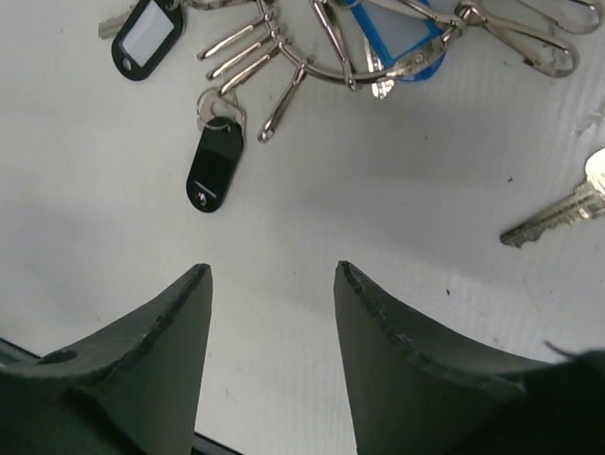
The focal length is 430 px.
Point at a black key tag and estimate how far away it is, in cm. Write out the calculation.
Pixel: (153, 27)
Edges: (126, 21), (169, 49)
Apparent span = √((169 − 126)² + (49 − 21)²) = 51 px
Actual span ≈ 2.4 cm
Distance = focal length × actual span ÷ apparent span = 430 × 2.4 ÷ 51 = 20.2 cm
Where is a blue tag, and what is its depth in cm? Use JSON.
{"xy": [397, 34], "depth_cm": 14.7}
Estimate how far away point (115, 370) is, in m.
0.06
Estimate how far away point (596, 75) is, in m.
0.13
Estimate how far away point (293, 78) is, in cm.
17.0
